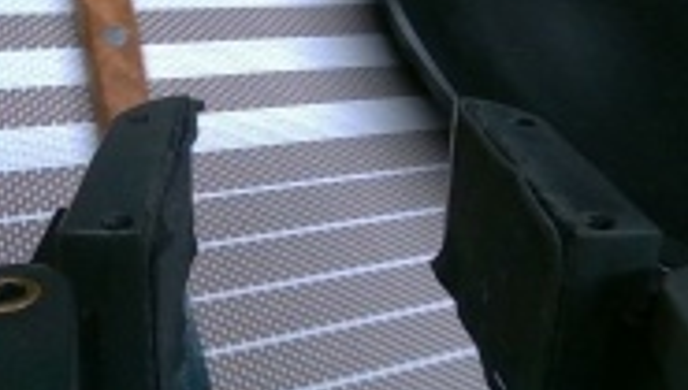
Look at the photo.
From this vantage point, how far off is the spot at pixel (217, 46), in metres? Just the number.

0.221

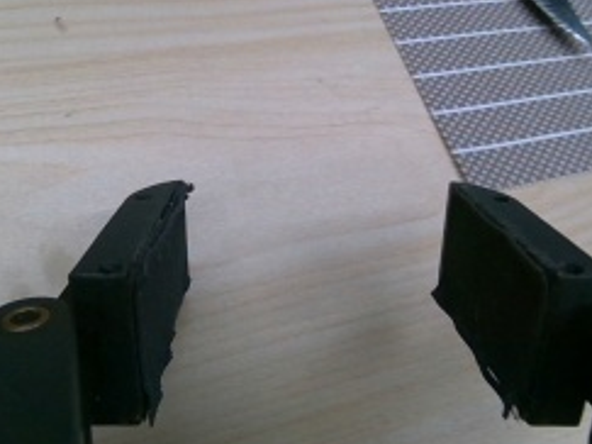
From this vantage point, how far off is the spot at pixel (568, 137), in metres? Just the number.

0.151

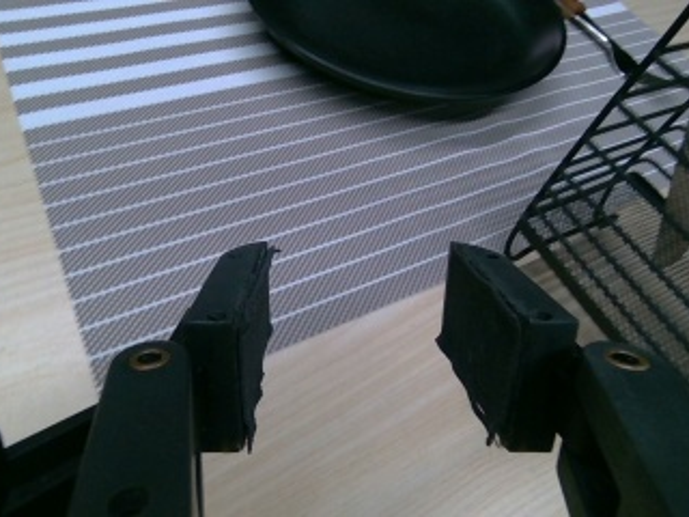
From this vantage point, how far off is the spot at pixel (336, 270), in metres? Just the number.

0.210

